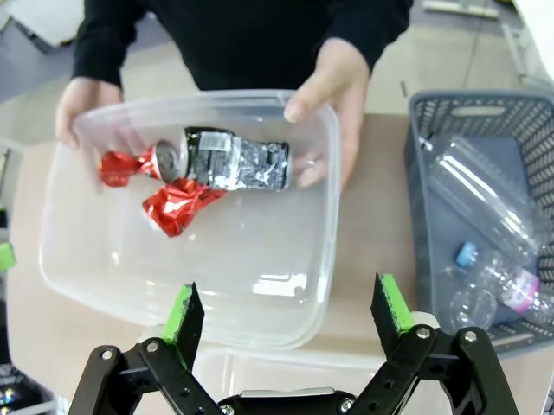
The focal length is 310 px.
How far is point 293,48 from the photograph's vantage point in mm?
437

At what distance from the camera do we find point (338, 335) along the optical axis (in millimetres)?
410

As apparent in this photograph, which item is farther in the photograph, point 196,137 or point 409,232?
point 409,232

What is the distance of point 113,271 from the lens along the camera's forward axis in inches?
15.58

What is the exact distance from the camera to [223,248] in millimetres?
379

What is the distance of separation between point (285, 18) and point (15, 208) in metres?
0.785

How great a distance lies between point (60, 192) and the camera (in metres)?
0.317

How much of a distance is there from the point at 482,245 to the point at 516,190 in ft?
0.352

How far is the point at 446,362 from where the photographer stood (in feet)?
0.283

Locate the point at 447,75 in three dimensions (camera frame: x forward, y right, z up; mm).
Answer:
(1328, 866, 701)

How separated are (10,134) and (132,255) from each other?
9.252ft

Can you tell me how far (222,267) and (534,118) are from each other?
469mm

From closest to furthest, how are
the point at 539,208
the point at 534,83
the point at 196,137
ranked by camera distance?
the point at 196,137 → the point at 539,208 → the point at 534,83

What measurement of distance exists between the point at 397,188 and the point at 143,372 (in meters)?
0.412

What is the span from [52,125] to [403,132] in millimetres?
2357

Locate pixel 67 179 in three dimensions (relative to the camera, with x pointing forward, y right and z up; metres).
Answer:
(0.324, -0.258, 0.042)

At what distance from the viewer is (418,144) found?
0.322 meters

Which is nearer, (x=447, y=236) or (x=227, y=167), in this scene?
(x=227, y=167)

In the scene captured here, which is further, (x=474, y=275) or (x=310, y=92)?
(x=474, y=275)

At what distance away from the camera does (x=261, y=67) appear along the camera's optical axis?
1.581 feet

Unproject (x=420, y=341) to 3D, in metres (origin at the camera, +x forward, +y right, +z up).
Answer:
(0.092, 0.048, -0.043)

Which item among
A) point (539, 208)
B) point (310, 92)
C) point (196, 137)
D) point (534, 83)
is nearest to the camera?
point (310, 92)

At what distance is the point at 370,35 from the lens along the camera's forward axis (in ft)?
0.872
